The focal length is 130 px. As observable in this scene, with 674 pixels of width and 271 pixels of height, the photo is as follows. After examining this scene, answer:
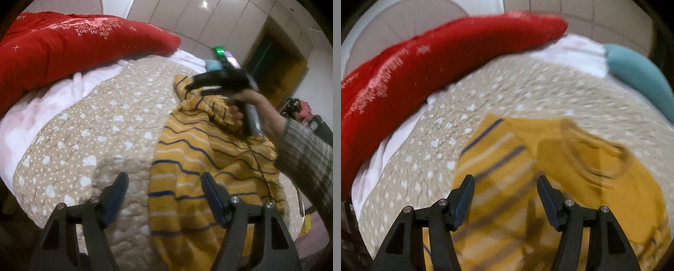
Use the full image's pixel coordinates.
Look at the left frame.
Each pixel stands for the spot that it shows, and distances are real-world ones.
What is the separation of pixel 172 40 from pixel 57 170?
3.161 feet

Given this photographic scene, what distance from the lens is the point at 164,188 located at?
0.141 meters

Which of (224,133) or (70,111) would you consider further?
(224,133)

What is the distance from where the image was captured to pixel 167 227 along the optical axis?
0.356ft

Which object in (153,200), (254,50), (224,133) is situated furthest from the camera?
(254,50)

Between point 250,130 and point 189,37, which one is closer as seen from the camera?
point 250,130

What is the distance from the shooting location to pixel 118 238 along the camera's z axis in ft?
0.315

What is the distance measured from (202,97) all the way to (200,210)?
0.261 m

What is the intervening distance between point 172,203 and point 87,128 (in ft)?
0.513

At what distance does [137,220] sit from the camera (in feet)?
0.381

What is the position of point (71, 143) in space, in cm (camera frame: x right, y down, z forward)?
(-12.7, 0.6, 13.9)

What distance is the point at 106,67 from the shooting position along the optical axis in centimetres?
30.6

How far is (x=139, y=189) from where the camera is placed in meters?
0.140

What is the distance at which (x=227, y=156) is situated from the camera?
24.0 centimetres

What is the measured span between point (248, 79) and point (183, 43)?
213.9cm

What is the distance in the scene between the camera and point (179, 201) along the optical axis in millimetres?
131

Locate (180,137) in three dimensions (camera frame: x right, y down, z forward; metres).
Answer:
(0.026, -0.003, 0.218)
